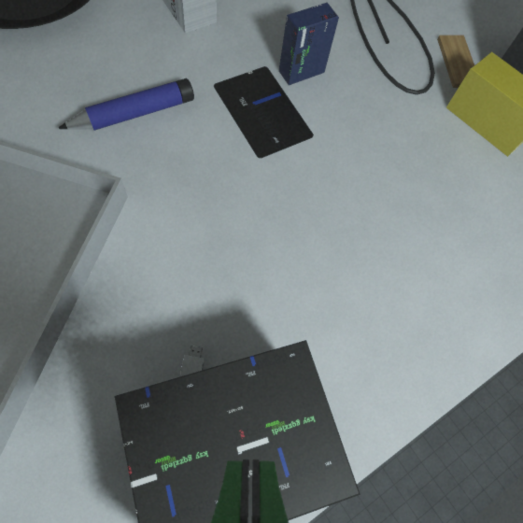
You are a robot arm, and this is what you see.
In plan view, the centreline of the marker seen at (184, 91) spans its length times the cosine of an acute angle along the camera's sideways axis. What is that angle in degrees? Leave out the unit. 25
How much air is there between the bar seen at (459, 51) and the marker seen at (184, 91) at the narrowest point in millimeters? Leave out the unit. 235
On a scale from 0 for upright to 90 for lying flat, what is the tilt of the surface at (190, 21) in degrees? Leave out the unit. 0
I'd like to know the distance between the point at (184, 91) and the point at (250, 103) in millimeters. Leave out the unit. 57
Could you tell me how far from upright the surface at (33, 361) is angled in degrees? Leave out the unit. 1
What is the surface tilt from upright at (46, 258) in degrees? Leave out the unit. 90
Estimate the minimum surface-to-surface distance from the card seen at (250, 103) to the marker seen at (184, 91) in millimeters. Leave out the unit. 22
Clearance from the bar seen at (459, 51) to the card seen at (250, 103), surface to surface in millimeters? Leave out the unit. 145
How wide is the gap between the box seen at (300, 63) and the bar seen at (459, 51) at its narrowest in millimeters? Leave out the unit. 117
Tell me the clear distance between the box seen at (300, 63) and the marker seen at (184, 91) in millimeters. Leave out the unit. 83
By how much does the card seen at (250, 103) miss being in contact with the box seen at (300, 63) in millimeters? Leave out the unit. 7
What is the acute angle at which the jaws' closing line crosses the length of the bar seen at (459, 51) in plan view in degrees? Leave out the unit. 84
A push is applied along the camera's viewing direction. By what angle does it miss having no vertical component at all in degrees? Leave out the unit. 66
